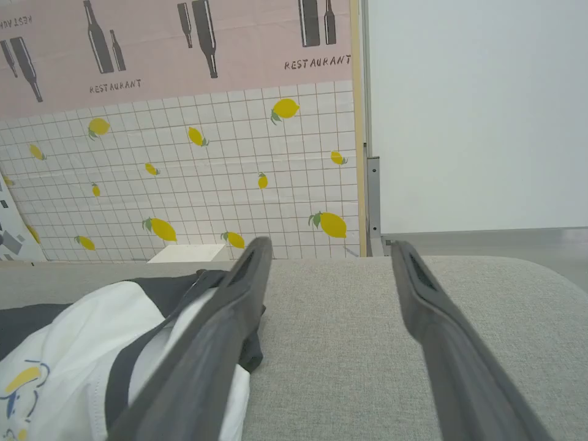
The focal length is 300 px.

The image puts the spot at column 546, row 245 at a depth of 94.9 centimeters.
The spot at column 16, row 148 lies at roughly 102.0 centimeters from the camera.
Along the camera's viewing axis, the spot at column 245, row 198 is 92.4 centimeters out.
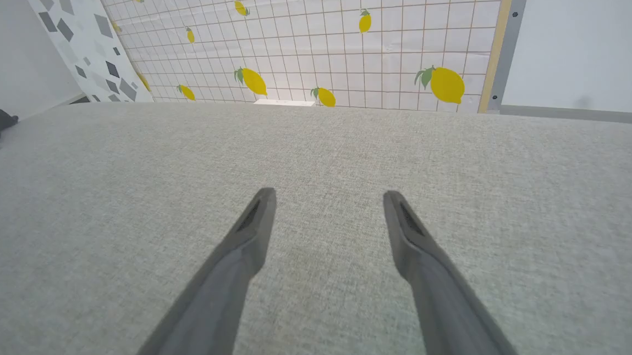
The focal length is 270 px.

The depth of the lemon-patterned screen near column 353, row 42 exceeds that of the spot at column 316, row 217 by 50.8 centimeters.
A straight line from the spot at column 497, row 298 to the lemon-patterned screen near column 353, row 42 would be 67.2 centimeters long.
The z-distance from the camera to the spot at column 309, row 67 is 74.9 centimeters.
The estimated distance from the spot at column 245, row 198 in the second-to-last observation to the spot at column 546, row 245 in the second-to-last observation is 101.3 centimeters.
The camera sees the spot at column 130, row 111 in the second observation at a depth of 36.2 centimeters.
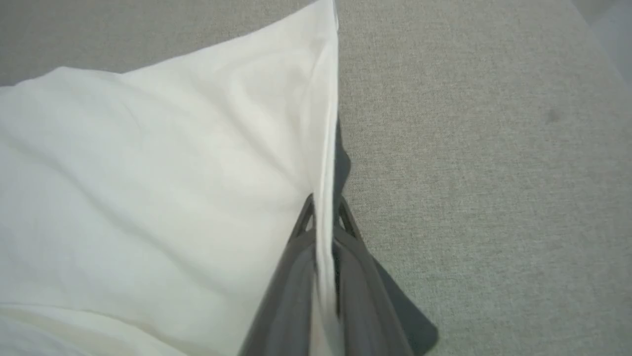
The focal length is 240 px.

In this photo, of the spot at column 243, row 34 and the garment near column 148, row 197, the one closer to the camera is the garment near column 148, row 197.
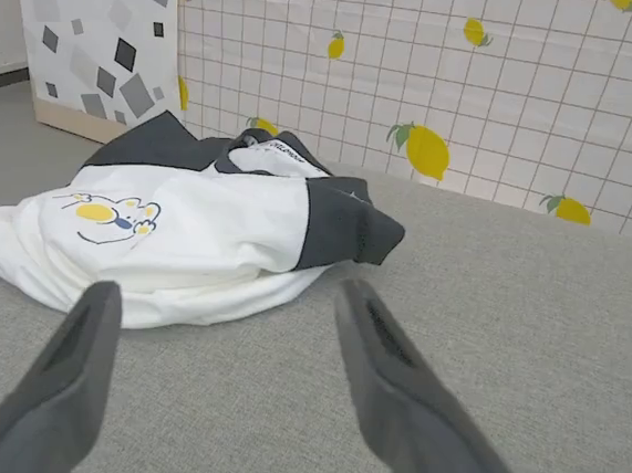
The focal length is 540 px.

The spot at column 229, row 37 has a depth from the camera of 109.2 centimeters.
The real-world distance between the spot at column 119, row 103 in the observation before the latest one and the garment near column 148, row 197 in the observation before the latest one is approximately 7.3 centimeters.
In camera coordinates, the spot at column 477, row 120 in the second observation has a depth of 21.6 centimeters.
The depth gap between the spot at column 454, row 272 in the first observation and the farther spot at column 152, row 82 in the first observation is 45.9 centimeters.
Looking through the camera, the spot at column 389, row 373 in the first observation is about 25.4 centimeters away.
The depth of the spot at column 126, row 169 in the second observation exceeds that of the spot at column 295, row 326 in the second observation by 12.1 centimeters.
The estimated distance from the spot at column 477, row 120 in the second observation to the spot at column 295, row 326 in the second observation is 20.4 centimeters.
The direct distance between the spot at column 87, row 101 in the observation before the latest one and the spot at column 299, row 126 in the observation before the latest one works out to 15.7 centimeters.
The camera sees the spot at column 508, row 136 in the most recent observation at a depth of 96.1 centimeters.
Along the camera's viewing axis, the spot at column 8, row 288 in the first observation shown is 48.6 centimeters out.
